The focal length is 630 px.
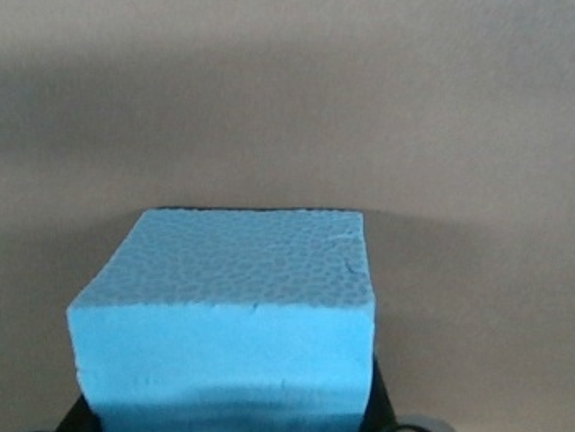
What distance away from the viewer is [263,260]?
5.61 inches

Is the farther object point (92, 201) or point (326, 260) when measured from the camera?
point (92, 201)

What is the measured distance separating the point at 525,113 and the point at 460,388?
3.21 inches

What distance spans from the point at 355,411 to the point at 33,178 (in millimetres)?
109

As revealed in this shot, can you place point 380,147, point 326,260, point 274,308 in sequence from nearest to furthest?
1. point 274,308
2. point 326,260
3. point 380,147

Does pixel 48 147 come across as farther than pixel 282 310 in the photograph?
Yes

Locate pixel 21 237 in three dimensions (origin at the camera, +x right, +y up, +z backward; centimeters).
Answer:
(-7.7, -0.6, -18.3)

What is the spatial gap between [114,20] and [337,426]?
0.112 meters

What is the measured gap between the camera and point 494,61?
156mm

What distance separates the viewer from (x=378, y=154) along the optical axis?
0.167m

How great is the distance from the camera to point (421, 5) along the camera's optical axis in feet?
0.503

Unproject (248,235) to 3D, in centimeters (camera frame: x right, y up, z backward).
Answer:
(-0.9, -0.4, -15.4)

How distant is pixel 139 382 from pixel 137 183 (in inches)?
2.49

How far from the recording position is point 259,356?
0.127 m

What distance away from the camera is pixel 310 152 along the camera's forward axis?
168mm

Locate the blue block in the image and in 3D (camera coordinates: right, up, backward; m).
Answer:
[227, 392], at (-0.012, -0.035, -0.130)

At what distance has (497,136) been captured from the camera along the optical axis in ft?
0.533

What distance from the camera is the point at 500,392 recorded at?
187 mm
